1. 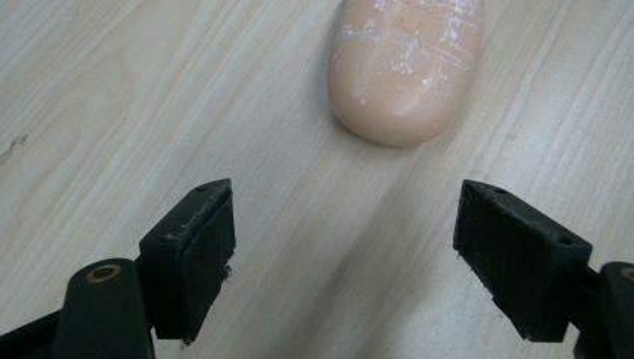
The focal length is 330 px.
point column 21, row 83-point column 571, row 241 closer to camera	point column 571, row 241
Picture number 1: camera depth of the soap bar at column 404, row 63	120 mm
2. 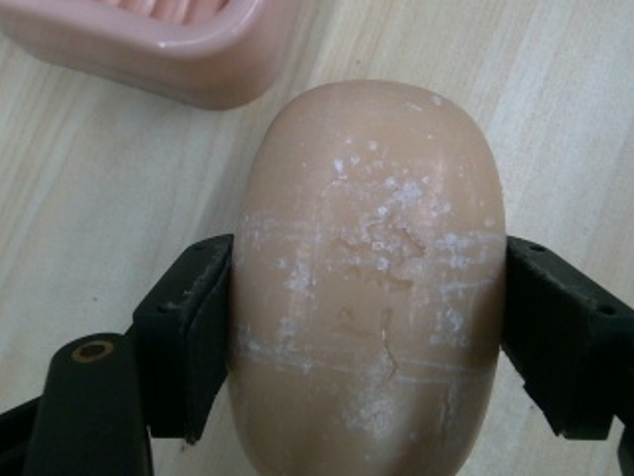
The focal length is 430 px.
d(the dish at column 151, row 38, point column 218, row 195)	45 mm
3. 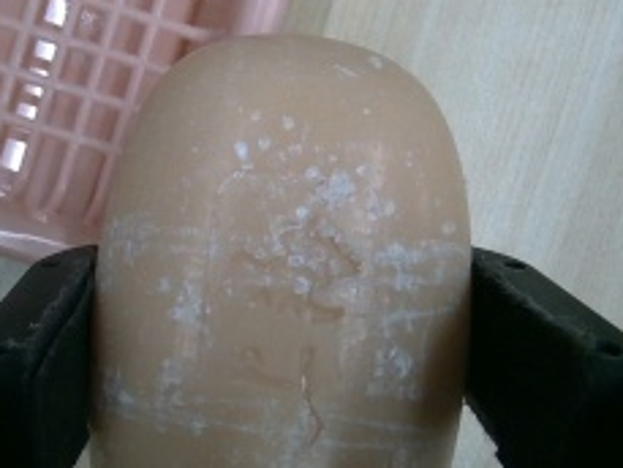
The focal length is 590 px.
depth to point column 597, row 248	159 mm
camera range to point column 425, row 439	80 mm
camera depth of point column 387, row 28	150 mm
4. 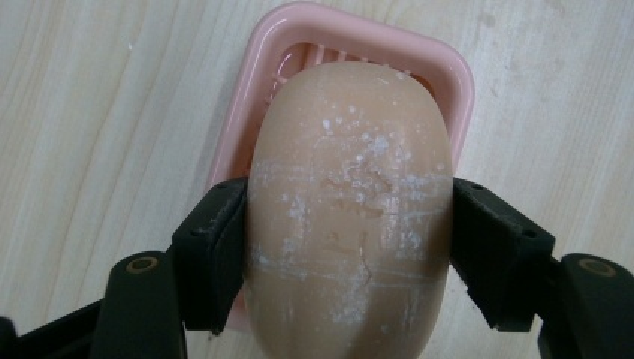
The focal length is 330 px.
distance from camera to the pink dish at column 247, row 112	124 mm
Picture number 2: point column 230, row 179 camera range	128 mm
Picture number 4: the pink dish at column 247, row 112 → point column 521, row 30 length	129 mm
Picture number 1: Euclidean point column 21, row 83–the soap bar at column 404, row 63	178 mm
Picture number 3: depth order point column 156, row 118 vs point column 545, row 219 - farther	point column 545, row 219
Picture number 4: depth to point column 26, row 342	56 mm
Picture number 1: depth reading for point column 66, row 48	158 mm
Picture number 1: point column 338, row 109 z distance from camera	128 mm
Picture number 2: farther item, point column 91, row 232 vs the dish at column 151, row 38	point column 91, row 232
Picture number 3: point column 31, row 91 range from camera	129 mm
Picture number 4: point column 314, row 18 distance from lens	120 mm
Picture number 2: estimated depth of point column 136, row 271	127 mm
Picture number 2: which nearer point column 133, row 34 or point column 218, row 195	point column 133, row 34
